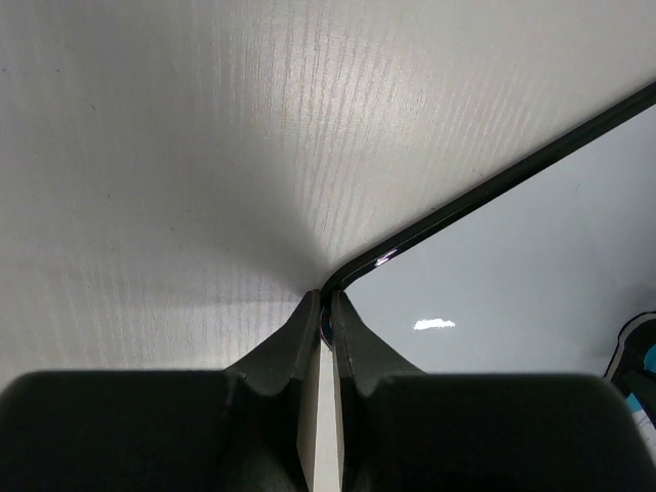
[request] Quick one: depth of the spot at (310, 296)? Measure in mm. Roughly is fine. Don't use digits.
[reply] One hundred thirty-six millimetres.
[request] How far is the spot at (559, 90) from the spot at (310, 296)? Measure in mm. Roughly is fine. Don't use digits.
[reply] One hundred nine millimetres.
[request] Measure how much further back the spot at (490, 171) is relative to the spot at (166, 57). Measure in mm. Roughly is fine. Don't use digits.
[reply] Forty-five millimetres.
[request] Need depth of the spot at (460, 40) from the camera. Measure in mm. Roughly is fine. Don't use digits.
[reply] One hundred sixteen millimetres.
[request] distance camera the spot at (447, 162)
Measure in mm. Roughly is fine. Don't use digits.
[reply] One hundred thirty-seven millimetres.
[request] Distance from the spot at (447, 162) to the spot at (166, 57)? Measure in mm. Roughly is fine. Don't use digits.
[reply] Ninety-one millimetres.
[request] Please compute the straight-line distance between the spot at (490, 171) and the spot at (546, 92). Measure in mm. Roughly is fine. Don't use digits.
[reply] Thirty-one millimetres.
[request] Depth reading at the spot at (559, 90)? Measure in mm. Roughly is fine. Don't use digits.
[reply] One hundred thirty-five millimetres.
